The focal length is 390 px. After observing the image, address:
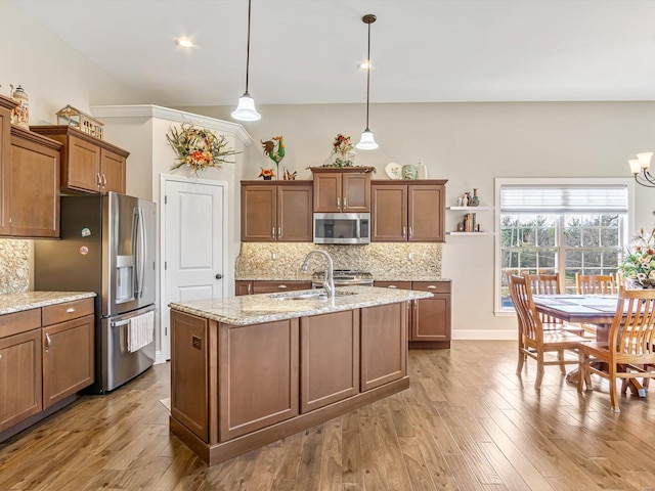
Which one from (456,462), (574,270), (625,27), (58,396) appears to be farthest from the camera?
(574,270)

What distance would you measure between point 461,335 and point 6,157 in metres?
5.54

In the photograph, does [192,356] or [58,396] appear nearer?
[192,356]

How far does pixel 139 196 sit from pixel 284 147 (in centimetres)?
214

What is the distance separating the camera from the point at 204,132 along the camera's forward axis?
15.2ft

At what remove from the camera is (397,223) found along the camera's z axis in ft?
17.6

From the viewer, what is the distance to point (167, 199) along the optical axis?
4.50 m

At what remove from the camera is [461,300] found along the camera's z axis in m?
5.73

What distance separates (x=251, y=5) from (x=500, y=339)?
5265mm

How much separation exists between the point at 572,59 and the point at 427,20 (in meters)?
1.99

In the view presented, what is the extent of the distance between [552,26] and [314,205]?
10.6 feet

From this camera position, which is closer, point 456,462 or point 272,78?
point 456,462

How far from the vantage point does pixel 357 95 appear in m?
5.47

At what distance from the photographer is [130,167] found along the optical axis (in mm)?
4469

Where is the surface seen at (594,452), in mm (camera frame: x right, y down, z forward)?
(1720, 1337, 2496)

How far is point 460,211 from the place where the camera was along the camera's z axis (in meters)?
5.73

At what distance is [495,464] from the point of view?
2367 millimetres

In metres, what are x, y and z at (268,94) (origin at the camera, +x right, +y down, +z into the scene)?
(-0.83, -2.12, 5.43)

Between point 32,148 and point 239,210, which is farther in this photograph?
point 239,210

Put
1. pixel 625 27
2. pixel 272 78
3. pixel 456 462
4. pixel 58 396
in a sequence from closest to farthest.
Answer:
1. pixel 456 462
2. pixel 58 396
3. pixel 625 27
4. pixel 272 78

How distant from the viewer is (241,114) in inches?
116

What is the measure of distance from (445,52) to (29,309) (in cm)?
450

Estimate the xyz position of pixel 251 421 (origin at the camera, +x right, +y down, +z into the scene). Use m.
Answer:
(-0.49, 1.13, 2.48)
